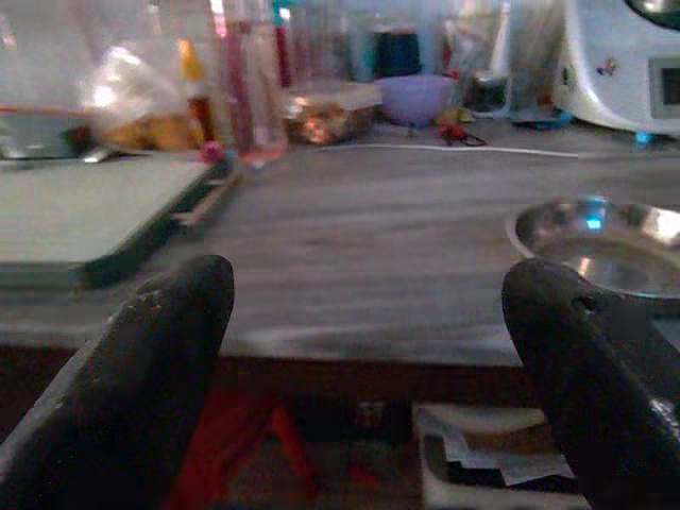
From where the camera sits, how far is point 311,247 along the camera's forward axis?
34.7cm

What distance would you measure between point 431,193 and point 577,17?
364 mm

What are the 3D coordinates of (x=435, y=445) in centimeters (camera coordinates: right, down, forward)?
(15.3, 31.4, 71.6)

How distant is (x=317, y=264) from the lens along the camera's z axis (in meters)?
0.32

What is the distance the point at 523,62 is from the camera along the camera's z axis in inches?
28.38

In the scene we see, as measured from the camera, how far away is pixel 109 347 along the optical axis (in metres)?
0.06

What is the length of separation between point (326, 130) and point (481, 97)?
0.28 meters

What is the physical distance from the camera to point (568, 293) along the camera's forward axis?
80mm

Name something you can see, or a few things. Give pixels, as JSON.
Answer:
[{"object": "purple bowl", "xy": [415, 98]}]

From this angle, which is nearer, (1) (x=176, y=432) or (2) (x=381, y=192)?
(1) (x=176, y=432)

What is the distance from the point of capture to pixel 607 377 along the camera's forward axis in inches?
2.57

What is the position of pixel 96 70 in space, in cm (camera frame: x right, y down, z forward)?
(-32.6, -24.6, 56.6)

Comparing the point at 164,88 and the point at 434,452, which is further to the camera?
the point at 434,452

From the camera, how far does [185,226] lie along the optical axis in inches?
15.30

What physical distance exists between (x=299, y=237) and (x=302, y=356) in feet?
0.45

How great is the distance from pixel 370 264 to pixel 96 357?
0.864 feet

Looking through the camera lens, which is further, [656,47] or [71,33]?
[71,33]

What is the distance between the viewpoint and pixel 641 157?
485mm
